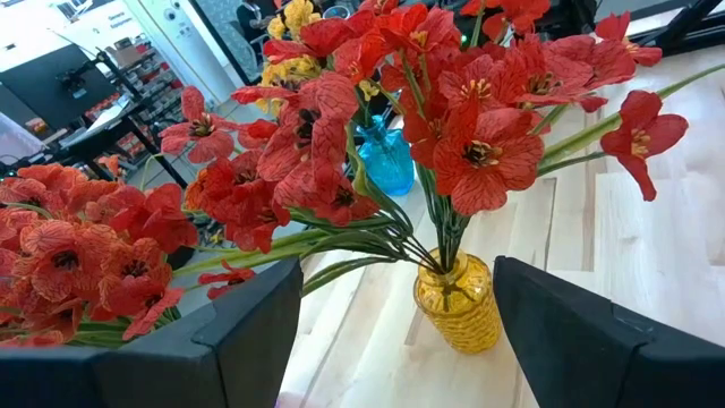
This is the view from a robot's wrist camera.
> What's the approach-axis offset to the red flower at [648, 134] from the fingertips in centimetres? No need to be exact. Return JSON.
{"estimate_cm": 4}
> On the wrist camera, does the arm need to shift up or down to be pointed dead at the red flower at [648, 134]? Return JSON.
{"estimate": "up"}
> The gripper tips — how far from the red-orange flower at [202, 130] in centimetres? No need to be exact. Return JSON.
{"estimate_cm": 10}
> How far left/right, up/down and in/out from the fingertips is the yellow vase at [454, 295] in centimetres? No need to be exact. Return JSON. Positive means right and down and forward.
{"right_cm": 7, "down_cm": 12, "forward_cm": 18}
> Work out how far left or right the red flower at [648, 134] is from the claw. (Unit: centimetres) No need to be exact. Return JSON. Count right as positive.
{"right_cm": 10}
